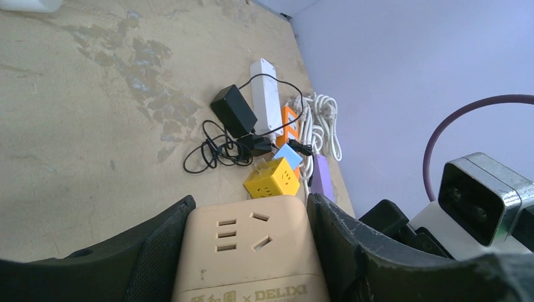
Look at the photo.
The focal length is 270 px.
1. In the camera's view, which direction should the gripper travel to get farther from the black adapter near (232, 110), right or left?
Right
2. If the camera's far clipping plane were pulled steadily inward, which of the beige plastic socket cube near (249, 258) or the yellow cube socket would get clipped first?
The yellow cube socket
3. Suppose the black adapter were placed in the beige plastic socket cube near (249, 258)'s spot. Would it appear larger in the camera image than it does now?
Yes
